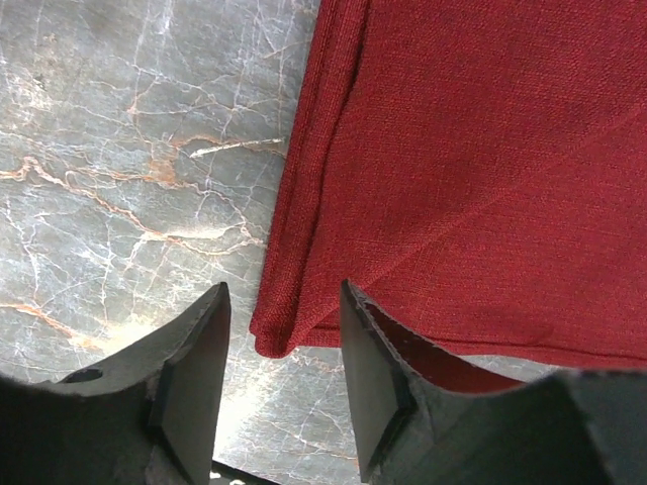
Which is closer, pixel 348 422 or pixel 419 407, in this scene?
pixel 419 407

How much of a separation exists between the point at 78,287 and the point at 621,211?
23.3 centimetres

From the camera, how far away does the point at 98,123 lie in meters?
0.144

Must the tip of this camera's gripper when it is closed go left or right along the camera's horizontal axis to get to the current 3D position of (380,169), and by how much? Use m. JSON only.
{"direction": "right", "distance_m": 0.034}

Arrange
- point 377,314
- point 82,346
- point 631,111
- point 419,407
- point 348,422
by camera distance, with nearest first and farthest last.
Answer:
1. point 419,407
2. point 377,314
3. point 631,111
4. point 82,346
5. point 348,422

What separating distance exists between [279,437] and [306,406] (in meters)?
0.028

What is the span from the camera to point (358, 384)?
0.118 metres

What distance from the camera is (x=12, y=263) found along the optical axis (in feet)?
0.538

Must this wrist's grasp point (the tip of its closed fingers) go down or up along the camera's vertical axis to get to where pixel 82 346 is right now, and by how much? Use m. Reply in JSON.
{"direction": "down", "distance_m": 0.030}

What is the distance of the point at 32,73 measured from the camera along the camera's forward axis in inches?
5.24

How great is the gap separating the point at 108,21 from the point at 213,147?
5.0 cm

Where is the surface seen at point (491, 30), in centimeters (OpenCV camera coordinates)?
(5.5, -7.0, 14.8)

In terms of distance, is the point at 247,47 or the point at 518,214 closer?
the point at 247,47

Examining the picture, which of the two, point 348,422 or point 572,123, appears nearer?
point 572,123

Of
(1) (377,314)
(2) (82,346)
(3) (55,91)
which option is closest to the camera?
(1) (377,314)

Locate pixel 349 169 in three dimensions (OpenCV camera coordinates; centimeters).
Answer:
(0.9, -2.7, 16.1)

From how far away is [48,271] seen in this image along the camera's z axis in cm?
16.8

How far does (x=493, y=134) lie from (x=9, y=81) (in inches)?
6.64

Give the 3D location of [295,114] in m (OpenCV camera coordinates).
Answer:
(-0.010, -0.045, 0.153)

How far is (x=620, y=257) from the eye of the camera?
0.687 feet

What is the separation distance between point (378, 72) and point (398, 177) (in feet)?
0.126

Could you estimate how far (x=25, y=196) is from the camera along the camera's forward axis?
0.152 metres

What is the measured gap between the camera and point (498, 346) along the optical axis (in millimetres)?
223

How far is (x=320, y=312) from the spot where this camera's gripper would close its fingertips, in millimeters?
34

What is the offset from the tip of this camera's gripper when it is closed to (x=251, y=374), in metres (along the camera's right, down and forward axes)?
(-0.022, 0.048, 0.065)

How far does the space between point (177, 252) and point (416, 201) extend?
96 mm

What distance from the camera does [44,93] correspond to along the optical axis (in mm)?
136
